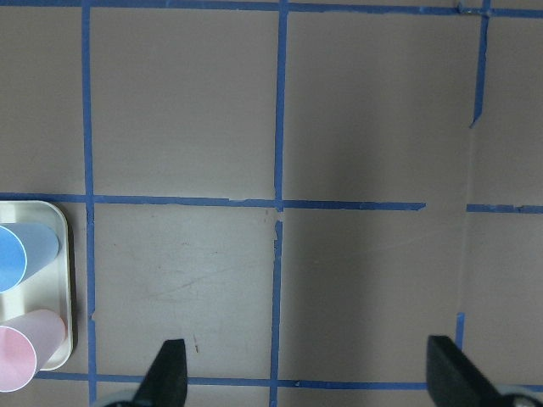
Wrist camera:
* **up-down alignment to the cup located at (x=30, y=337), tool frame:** Down 12 centimetres.
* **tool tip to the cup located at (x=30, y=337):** 40 centimetres.
